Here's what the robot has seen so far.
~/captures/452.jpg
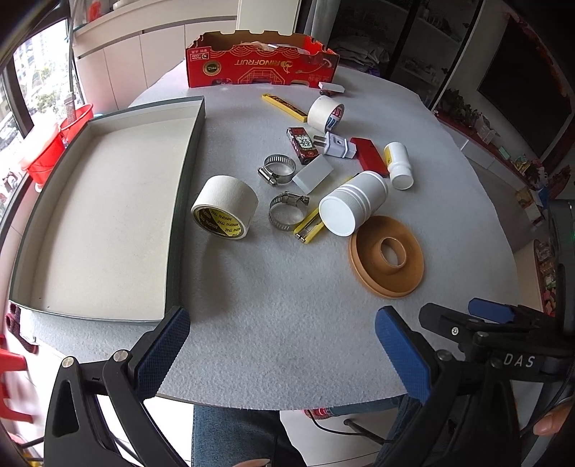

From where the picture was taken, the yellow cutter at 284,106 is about 29.5 cm away.
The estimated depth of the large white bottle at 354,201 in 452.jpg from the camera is 16.8 cm.
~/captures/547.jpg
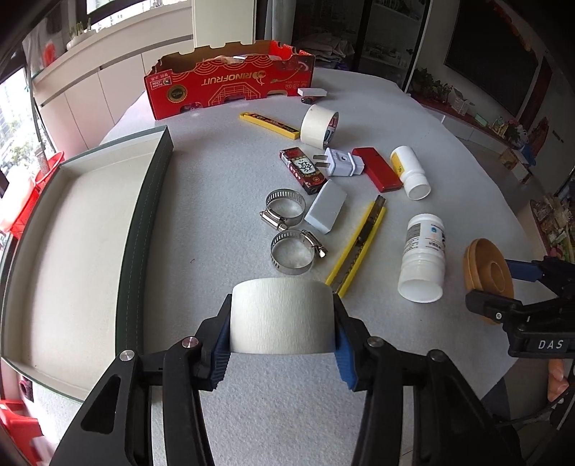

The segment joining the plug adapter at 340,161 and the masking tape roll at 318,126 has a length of 4.8 cm.
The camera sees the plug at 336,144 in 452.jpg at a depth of 24.6 cm.
